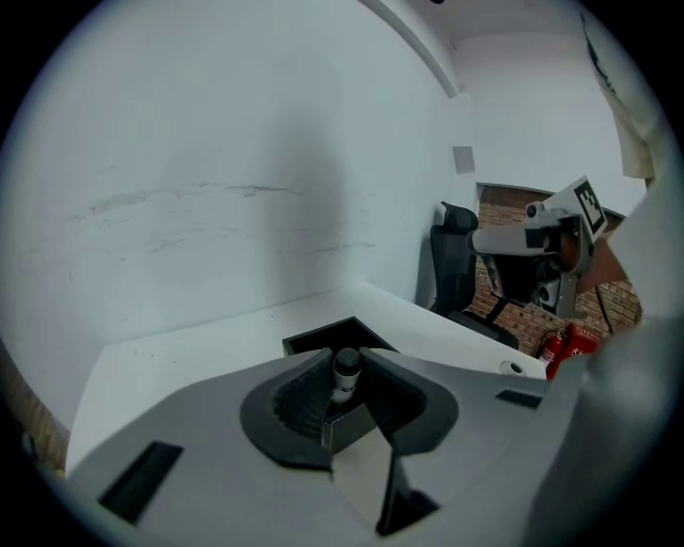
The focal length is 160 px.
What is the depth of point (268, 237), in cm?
34.0
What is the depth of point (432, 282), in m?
1.109
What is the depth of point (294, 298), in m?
0.425
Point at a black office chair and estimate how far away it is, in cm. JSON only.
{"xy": [454, 268], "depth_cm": 84.0}
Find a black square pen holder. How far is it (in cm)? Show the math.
Pixel: (322, 339)
Endpoints: (285, 337), (374, 333)
Apparent size = sqrt((374 - 285)**2 + (337 - 333)**2) = 89 px
Actual size ~ 8.9 cm
Depth = focal length * actual size / apparent size = 160 * 8.9 / 89 = 16.0 cm
